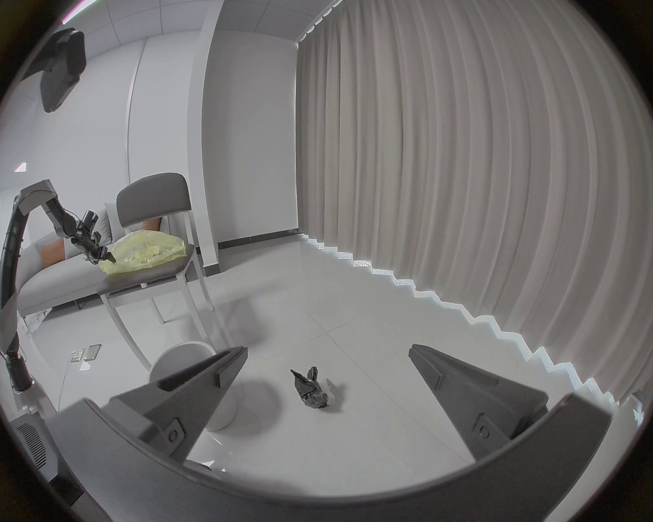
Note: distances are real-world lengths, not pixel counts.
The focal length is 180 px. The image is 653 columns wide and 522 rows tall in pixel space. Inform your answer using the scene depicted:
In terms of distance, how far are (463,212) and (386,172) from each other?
585mm

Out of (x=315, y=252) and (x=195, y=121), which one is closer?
(x=195, y=121)

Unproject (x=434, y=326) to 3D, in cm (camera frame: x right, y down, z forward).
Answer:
(57.2, 34.1, 80.7)

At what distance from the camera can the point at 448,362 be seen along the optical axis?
6.3cm

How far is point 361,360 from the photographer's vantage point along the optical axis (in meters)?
0.664

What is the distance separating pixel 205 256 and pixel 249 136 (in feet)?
4.949

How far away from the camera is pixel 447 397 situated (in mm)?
56

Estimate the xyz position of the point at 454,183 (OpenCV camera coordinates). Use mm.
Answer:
(706, -431, 788)

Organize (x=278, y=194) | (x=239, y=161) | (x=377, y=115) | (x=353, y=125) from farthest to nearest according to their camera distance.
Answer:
(x=278, y=194), (x=239, y=161), (x=353, y=125), (x=377, y=115)

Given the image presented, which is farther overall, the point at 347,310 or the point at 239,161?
the point at 239,161

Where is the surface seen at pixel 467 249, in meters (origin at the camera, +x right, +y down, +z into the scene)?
(0.746, -0.061, 0.772)

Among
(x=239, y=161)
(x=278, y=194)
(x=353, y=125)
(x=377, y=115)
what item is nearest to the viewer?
(x=377, y=115)

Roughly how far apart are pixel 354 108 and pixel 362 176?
2.094 ft

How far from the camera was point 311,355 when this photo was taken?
695 mm

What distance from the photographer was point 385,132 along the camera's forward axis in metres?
1.010

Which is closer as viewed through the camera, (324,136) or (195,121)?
(195,121)

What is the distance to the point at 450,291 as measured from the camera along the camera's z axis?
89.3cm

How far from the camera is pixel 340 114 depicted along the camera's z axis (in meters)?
1.279

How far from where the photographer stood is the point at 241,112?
5.170ft

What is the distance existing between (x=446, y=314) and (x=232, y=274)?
1.598m

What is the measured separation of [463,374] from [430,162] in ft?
3.816

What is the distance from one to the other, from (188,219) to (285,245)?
135.3 cm

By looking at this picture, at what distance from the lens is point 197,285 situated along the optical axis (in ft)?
3.991
